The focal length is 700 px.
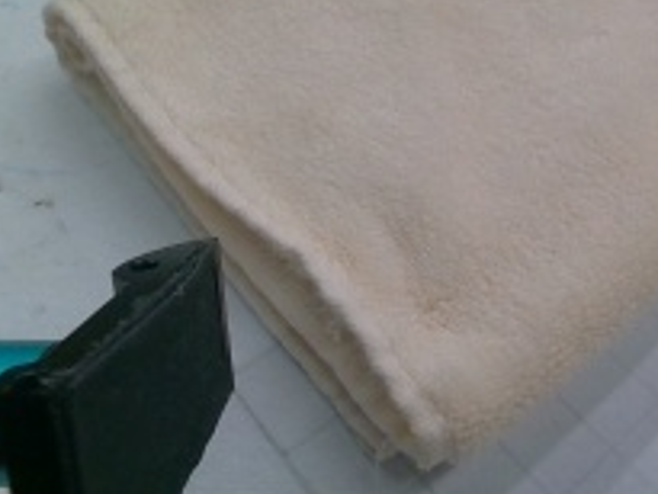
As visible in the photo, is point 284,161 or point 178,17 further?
point 178,17

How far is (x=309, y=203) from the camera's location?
0.17 m

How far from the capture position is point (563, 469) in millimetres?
153

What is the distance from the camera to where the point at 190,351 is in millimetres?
90

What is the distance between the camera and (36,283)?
0.623ft

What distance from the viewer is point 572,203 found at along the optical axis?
6.56 inches

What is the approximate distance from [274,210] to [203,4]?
7.8 centimetres

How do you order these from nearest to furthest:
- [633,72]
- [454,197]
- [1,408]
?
[1,408], [454,197], [633,72]

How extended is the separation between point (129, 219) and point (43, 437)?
0.14 m

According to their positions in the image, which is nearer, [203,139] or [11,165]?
[203,139]

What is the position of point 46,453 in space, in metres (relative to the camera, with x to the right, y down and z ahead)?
(-0.025, 0.018, 0.067)

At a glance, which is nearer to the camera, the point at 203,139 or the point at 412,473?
the point at 412,473

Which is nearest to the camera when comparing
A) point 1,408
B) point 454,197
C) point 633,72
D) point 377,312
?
point 1,408

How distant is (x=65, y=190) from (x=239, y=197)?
0.213ft

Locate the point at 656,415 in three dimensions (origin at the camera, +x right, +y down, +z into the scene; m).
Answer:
(0.079, 0.041, 0.159)

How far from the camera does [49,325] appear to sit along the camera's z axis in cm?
18.2

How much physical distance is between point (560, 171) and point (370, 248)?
2.17 inches

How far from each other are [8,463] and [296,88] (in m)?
0.14

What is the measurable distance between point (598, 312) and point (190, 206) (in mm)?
103

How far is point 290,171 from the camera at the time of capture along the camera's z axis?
7.06 inches

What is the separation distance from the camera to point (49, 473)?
0.07 meters

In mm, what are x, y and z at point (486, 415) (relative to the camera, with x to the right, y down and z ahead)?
(31, 33, 134)

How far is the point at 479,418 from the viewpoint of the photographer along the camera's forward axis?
13.3 centimetres
